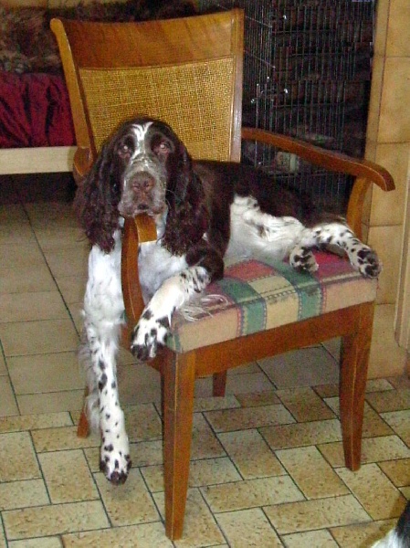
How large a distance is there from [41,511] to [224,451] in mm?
564

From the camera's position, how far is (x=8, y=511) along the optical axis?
2.22 metres

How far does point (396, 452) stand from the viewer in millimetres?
2539

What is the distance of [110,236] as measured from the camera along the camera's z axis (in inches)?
86.1

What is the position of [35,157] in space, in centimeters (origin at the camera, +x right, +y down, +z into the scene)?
(-87, -60, 447)

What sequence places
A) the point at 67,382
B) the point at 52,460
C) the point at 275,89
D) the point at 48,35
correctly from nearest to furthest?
the point at 52,460 → the point at 67,382 → the point at 275,89 → the point at 48,35

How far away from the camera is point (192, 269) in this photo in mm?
2178

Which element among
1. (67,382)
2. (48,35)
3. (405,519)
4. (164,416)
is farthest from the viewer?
(48,35)

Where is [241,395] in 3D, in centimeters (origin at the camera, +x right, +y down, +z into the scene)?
(12, 40, 284)

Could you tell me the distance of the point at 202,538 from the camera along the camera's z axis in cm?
213

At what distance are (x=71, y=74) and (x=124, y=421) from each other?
98 centimetres

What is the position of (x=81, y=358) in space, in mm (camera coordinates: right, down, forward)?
(-336, 230, 2381)

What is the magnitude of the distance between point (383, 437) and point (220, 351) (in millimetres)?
795

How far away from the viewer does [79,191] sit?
2232mm

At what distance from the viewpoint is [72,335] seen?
326 centimetres

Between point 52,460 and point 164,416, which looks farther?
point 52,460

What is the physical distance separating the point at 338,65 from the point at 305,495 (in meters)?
2.56

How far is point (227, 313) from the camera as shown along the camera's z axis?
6.72ft

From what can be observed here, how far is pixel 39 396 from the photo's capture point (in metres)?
2.81

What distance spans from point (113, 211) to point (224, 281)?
33 centimetres

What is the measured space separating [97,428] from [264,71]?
7.77 ft

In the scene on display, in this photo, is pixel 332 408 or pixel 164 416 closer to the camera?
pixel 164 416

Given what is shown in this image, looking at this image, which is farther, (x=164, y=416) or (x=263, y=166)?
(x=263, y=166)
